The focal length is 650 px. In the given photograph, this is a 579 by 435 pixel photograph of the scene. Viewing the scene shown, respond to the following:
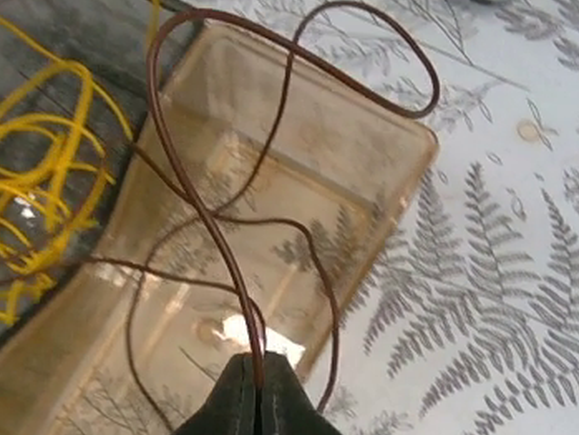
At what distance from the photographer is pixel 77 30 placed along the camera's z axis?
0.856 feet

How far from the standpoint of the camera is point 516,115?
0.902 ft

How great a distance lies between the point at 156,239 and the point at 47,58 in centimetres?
8.9

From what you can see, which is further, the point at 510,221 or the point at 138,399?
the point at 510,221

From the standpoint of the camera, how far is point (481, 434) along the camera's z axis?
0.23m

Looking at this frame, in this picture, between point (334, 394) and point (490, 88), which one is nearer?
point (334, 394)

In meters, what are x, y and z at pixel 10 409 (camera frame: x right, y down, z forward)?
(-0.090, 0.062, 0.202)

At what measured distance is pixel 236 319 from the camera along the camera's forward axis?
0.24 metres

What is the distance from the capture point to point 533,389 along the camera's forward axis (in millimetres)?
241

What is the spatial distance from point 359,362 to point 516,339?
61mm

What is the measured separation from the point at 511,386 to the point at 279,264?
9.8 centimetres

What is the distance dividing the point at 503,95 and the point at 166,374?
0.18 metres

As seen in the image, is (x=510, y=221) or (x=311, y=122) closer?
(x=311, y=122)

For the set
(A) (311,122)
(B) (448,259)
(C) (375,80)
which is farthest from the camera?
(C) (375,80)

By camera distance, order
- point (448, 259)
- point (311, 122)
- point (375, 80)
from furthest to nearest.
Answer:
point (375, 80)
point (448, 259)
point (311, 122)

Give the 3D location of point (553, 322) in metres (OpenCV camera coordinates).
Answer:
(0.101, 0.040, 0.249)

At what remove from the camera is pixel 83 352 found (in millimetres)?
235

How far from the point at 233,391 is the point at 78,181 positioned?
0.17 metres

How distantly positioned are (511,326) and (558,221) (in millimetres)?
47

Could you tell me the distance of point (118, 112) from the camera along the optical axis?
0.866 ft

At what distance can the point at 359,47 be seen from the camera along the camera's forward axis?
0.28 metres

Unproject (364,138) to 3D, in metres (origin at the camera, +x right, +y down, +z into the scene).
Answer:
(0.024, -0.025, 0.218)

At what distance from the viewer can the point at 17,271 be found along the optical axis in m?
0.23
